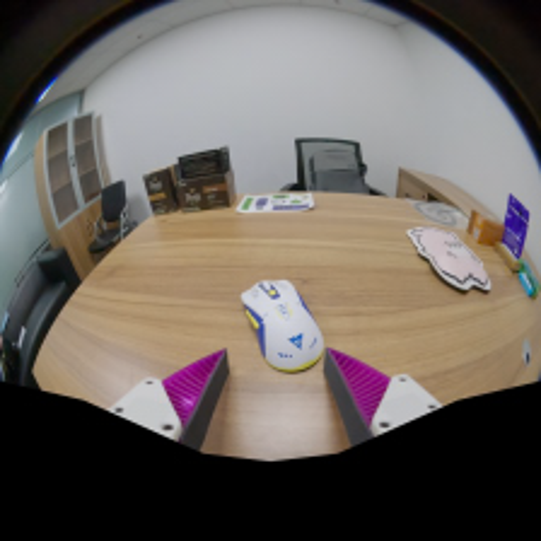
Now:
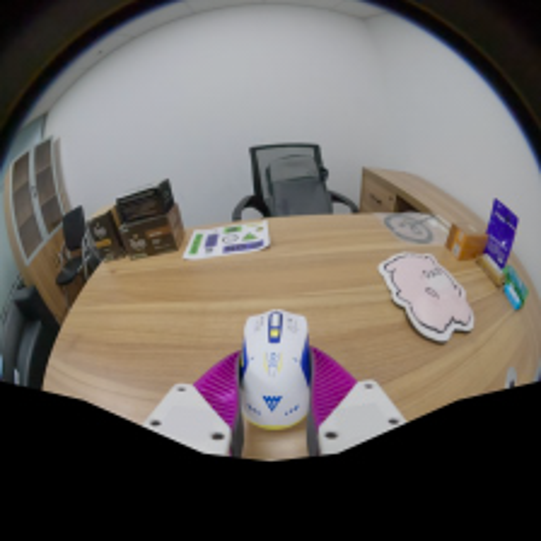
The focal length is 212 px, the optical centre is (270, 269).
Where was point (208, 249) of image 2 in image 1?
[259, 207]
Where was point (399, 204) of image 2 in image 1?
[430, 199]
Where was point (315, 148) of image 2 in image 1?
[356, 145]
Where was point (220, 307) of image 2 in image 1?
[270, 242]
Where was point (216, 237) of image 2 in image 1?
[265, 200]
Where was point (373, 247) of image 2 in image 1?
[403, 219]
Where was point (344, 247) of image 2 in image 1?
[378, 216]
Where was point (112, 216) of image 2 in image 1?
[170, 173]
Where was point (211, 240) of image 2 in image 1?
[261, 201]
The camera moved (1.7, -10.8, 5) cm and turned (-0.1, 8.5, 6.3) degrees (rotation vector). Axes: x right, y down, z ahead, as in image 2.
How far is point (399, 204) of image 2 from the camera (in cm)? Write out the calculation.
In image 1: (430, 199)
Lens distortion: too large to triangulate
Depth by eye ≈ 88.8 cm
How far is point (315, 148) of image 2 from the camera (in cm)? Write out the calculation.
In image 1: (356, 145)
Lens distortion: too large to triangulate
Depth by eye ≈ 111.6 cm
